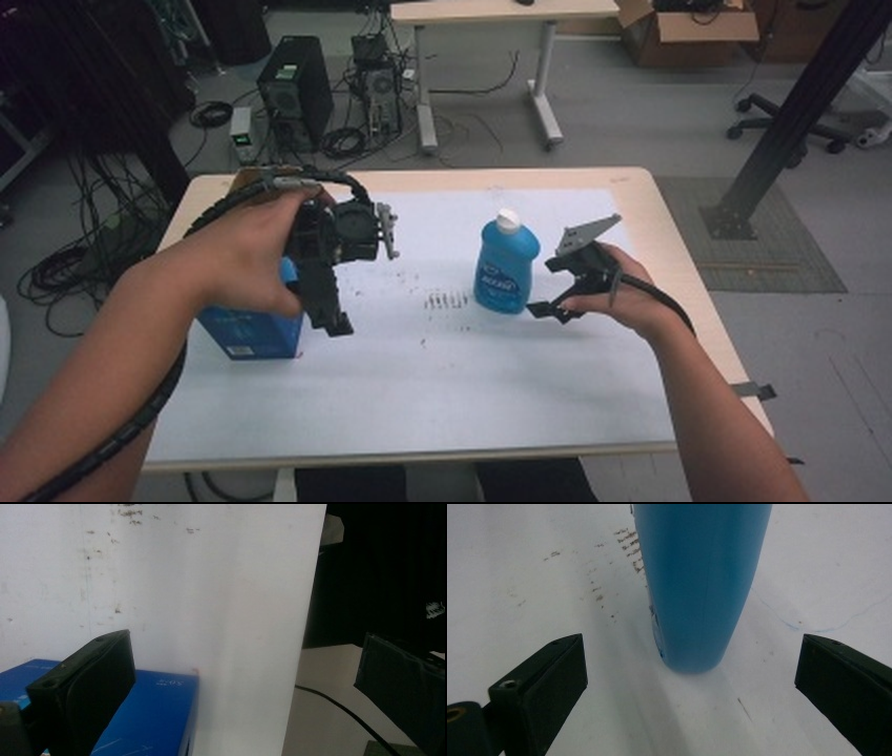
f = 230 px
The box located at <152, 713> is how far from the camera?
~237 mm
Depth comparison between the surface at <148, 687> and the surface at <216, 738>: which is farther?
the surface at <216, 738>
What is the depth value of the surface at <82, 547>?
~289 mm
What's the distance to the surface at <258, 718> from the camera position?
~347 mm
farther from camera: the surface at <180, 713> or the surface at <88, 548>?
the surface at <88, 548>
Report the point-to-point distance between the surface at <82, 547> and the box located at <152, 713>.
~226 mm
